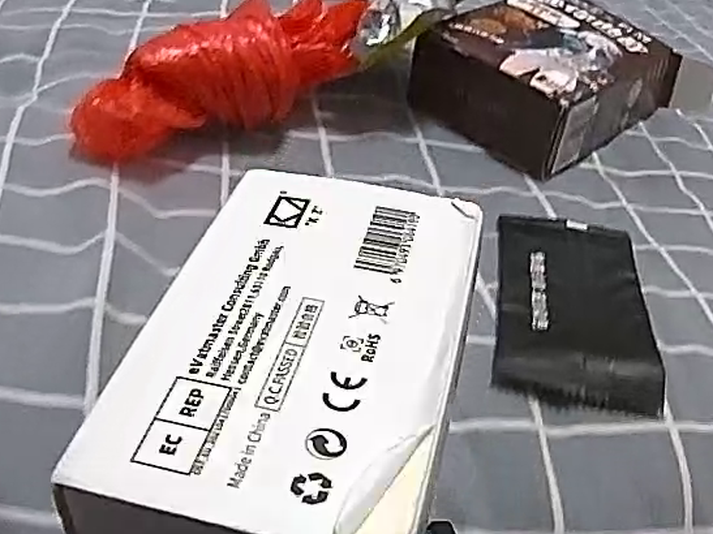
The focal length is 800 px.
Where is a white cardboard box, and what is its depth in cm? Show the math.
Position in the image: (271, 447)
Edge pixels: (80, 425), (431, 495)
Size in pixels = √((431 - 80)² + (495 - 425)²) = 358 px
Actual size ≈ 3.9 cm
Depth = focal length × actual size / size in pixels = 800 × 3.9 / 358 = 8.7 cm
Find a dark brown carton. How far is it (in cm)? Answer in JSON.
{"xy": [545, 82], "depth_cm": 34.2}
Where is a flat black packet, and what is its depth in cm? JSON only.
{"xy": [578, 317], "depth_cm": 27.6}
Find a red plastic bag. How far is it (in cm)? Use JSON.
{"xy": [219, 89], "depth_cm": 33.3}
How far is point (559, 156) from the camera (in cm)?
35.8
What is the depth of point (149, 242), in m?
0.29
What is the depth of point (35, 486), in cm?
22.1
